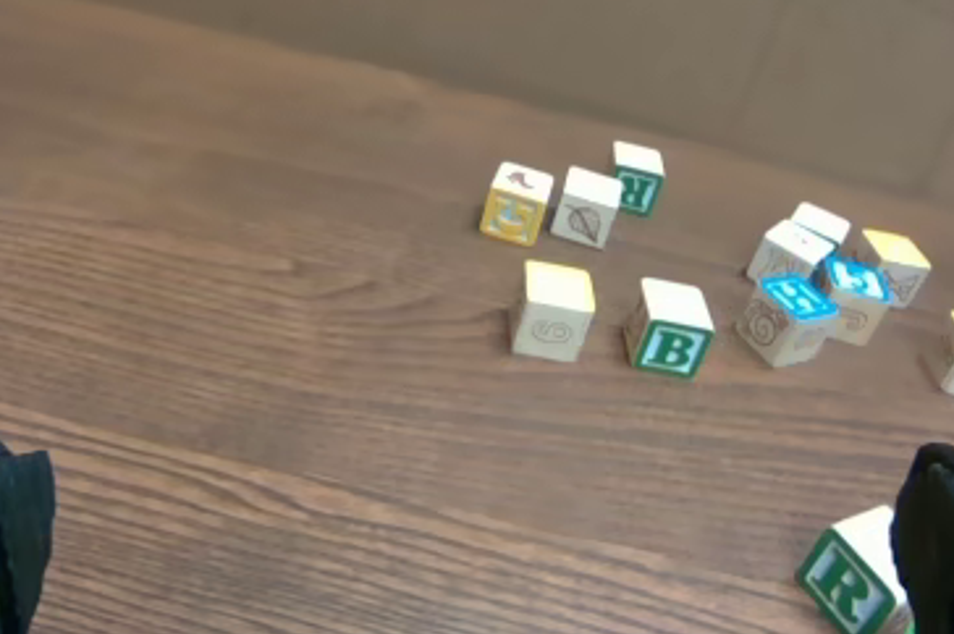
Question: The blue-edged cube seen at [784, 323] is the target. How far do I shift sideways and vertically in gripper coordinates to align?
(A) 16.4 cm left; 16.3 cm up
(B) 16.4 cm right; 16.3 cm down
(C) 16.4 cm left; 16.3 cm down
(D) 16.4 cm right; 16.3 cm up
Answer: B

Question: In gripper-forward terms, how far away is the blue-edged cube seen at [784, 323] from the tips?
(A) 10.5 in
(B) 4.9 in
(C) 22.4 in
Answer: A

